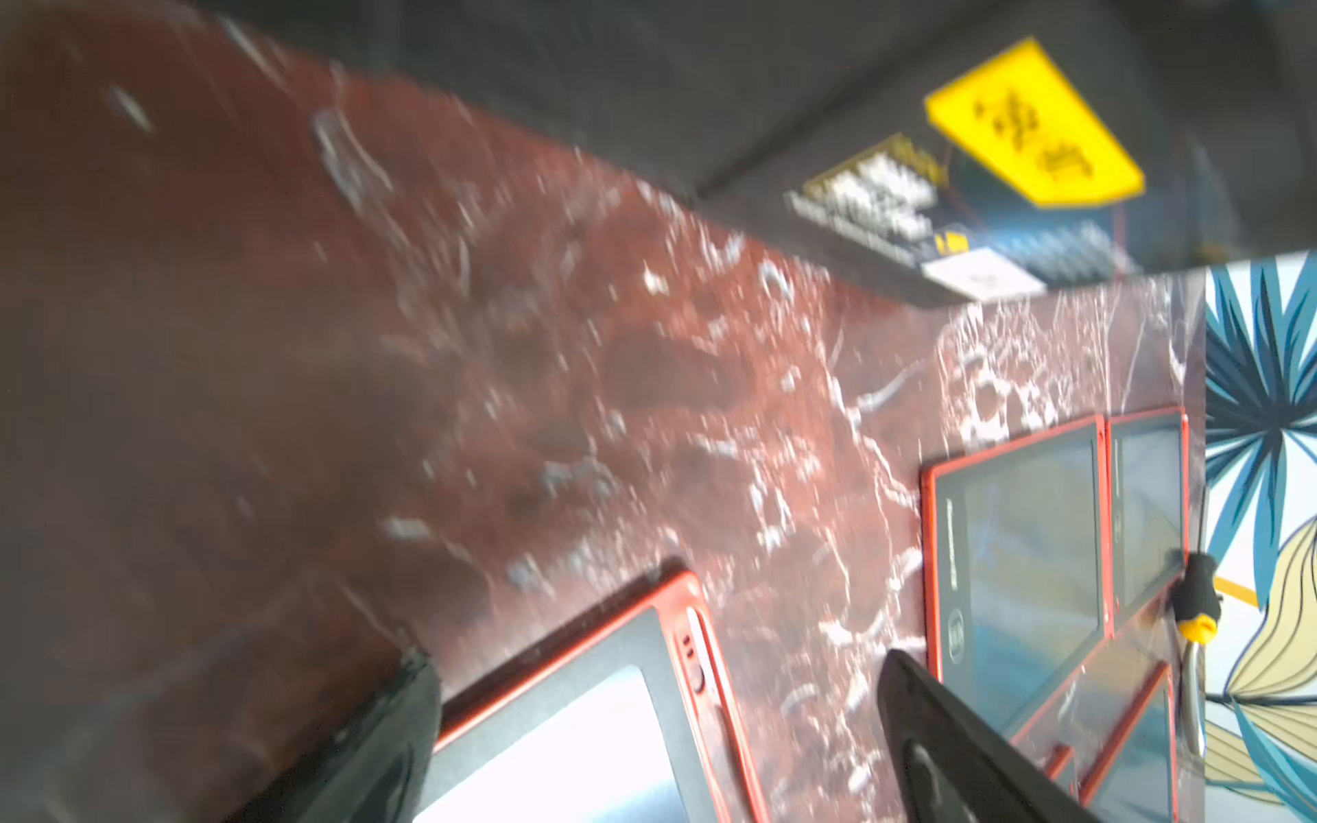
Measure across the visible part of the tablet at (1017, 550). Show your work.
Real size: about 14.3 cm
Endpoints: (1014, 441), (1022, 730)
Size in pixels = sqrt((1022 - 1014)^2 + (730 - 441)^2) = 289 px
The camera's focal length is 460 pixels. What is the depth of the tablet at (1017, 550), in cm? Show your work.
Depth = focal length * real size / size in pixels = 460 * 14.3 / 289 = 22.8 cm
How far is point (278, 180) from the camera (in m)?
0.084
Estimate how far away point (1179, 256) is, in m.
0.115
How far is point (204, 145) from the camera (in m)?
0.079
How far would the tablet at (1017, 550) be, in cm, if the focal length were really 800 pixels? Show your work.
Depth = focal length * real size / size in pixels = 800 * 14.3 / 289 = 39.6 cm
